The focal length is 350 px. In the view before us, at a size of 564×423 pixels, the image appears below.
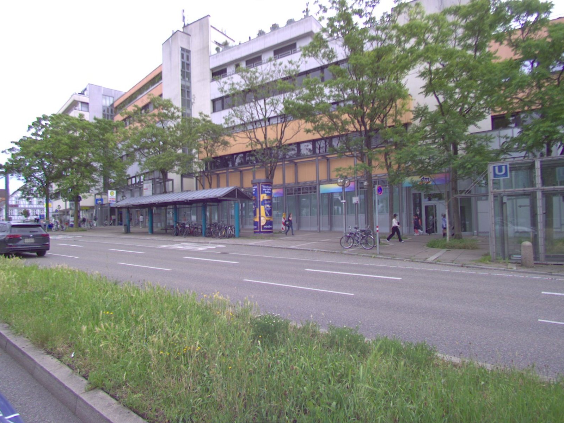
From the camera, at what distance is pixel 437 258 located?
557 inches

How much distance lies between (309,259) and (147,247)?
439 inches

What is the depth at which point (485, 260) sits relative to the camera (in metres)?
12.8

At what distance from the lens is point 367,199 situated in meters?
25.1

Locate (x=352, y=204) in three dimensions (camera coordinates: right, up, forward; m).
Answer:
(5.54, 0.51, 28.05)

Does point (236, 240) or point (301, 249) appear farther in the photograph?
point (236, 240)

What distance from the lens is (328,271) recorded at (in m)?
11.3

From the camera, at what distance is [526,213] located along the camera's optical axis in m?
24.4

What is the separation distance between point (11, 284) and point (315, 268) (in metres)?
8.34

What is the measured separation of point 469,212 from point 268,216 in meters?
16.0

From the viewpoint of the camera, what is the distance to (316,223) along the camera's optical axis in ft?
108

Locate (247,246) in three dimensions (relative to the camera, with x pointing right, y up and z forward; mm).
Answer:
(-2092, -2045, 21123)

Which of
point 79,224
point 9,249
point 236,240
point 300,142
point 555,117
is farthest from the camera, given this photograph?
point 79,224

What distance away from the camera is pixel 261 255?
17.1 metres

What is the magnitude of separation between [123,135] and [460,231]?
2956cm

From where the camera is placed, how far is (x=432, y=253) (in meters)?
16.1

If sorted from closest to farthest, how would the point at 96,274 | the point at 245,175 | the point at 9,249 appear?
the point at 96,274 < the point at 9,249 < the point at 245,175

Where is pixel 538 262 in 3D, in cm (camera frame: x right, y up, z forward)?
(842, -163, 1208)

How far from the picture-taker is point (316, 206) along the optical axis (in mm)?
32938

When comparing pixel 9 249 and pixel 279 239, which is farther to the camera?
pixel 279 239

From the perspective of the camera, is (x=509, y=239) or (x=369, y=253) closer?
(x=509, y=239)

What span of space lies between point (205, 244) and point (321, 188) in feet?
37.5

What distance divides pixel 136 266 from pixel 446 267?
10.6 m
